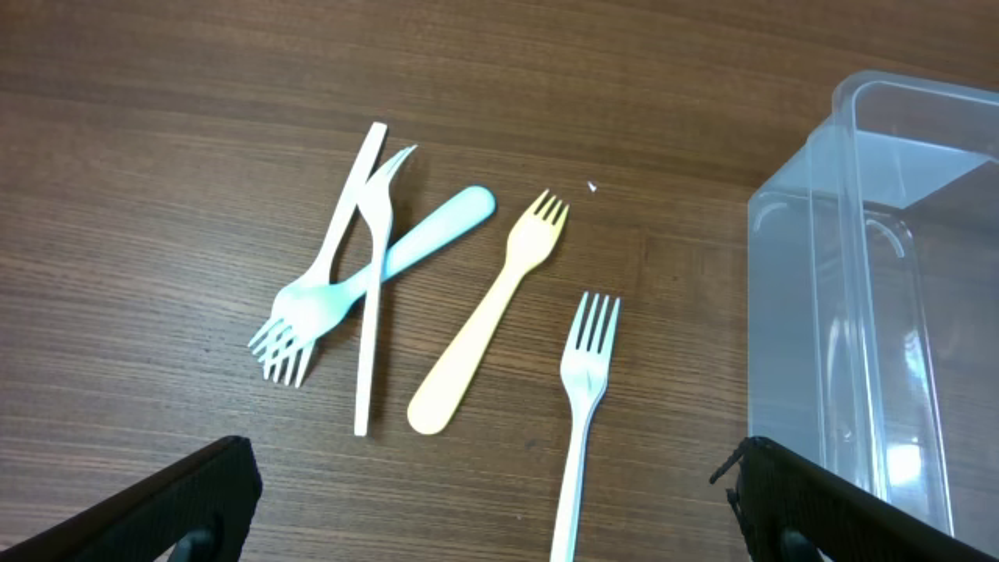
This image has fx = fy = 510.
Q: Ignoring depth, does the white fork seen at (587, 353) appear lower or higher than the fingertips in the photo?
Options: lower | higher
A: higher
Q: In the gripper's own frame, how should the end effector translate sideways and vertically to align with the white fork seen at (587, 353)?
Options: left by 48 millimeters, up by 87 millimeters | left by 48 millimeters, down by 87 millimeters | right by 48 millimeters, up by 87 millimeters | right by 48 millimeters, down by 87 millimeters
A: right by 48 millimeters, down by 87 millimeters
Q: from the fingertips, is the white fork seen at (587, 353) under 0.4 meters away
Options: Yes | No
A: Yes
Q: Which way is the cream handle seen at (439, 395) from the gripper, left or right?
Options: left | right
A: left
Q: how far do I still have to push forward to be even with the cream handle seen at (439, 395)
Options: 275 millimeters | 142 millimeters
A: 142 millimeters
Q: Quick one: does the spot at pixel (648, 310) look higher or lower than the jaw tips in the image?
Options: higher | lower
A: higher
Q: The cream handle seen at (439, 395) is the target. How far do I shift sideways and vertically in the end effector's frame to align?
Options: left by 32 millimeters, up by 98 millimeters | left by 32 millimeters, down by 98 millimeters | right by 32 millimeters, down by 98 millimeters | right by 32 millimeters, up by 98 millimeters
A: left by 32 millimeters, down by 98 millimeters
